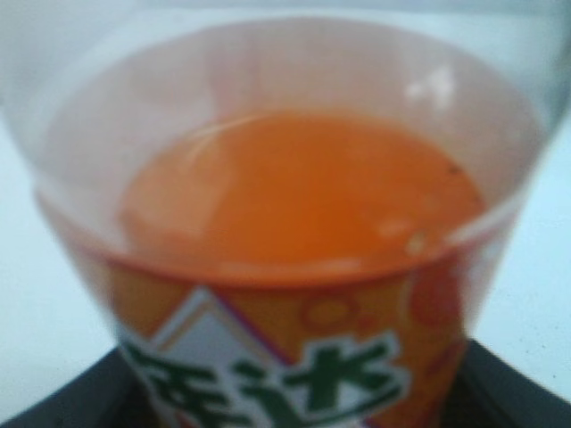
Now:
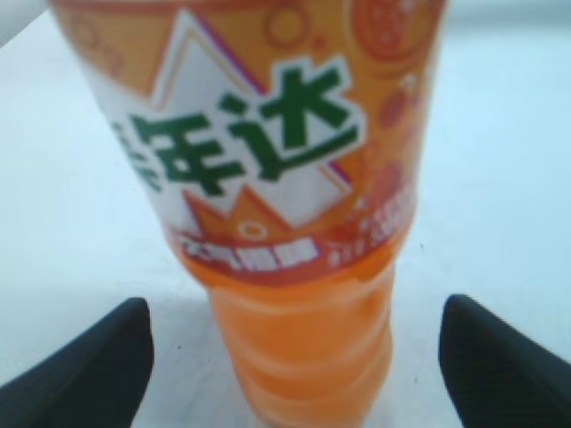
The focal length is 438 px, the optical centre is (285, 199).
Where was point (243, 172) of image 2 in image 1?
[251, 424]
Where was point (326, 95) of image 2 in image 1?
[368, 366]
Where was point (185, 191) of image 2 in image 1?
[178, 415]
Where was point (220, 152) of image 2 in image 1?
[227, 404]
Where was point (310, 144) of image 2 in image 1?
[340, 407]
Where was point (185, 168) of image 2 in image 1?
[181, 400]
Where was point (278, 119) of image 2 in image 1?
[304, 387]
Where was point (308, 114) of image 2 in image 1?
[342, 383]
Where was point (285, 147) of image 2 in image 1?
[309, 410]
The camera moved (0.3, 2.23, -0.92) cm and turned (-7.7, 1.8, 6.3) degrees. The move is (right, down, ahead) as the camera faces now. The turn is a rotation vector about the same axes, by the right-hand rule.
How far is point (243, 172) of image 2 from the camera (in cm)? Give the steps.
Match in image 1: (251, 424)
Lens distortion: small
Corrected for the turn = (251, 424) rotated by (7.7, -1.8, -6.3) degrees = (260, 357)
Disparity in y = 357 − 172 = 185 px
Pixels from centre = 357 − 199 = 158 px
Depth = (focal length × move down − pixels from centre × move ahead) ÷ disparity = (438 × 2.23 − 158 × (-0.92)) ÷ 185 = (976.74 − (-145.36)) ÷ 185 = 1122.1 ÷ 185 = 6.1 cm
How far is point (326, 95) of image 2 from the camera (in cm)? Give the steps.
Match in image 1: (368, 366)
Lens distortion: small
Corrected for the turn = (368, 366) rotated by (7.7, -1.8, -6.3) degrees = (365, 292)
Disparity in y = 292 − 95 = 197 px
Pixels from centre = 292 − 199 = 93 px
Depth = (focal length × move down − pixels from centre × move ahead) ÷ disparity = (438 × 2.23 − 93 × (-0.92)) ÷ 197 = (976.74 − (-85.56)) ÷ 197 = 1062.3 ÷ 197 = 5.4 cm
